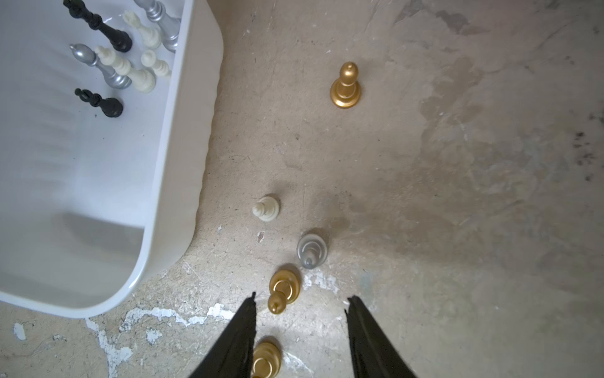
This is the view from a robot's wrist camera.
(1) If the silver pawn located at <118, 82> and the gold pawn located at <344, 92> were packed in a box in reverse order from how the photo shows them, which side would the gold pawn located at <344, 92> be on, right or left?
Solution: left
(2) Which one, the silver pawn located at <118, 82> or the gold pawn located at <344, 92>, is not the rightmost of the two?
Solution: the silver pawn
